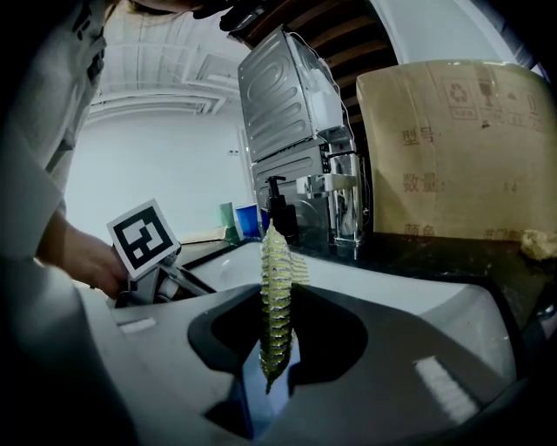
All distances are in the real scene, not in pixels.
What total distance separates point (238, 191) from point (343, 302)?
2483 mm

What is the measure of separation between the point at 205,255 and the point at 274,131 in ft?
2.162

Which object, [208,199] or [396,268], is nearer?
[396,268]

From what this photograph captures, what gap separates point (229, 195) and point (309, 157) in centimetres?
196.9

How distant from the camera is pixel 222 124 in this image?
76.79 inches

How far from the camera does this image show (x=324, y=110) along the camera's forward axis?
0.471 meters

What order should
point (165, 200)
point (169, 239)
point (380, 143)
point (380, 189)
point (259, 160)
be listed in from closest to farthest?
point (169, 239)
point (380, 143)
point (380, 189)
point (259, 160)
point (165, 200)

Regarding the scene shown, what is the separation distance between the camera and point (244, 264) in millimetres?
306

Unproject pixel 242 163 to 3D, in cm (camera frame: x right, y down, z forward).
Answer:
(-76.3, -104.5, 232.5)

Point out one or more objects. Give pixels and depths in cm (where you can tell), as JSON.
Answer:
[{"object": "soap pump bottle", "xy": [280, 208], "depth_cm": 28.5}, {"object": "thin yellow-green scrubber", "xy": [276, 295]}]

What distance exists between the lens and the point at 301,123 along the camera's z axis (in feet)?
1.681

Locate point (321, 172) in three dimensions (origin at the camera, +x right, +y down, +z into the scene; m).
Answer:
(0.165, -0.197, 0.527)

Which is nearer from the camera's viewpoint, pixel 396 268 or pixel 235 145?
pixel 396 268

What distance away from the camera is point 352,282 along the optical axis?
17.4 centimetres

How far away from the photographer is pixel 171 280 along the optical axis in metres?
0.119

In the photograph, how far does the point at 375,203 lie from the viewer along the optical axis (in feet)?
0.754

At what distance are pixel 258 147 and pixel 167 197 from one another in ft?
5.460

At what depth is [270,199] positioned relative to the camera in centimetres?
29.0
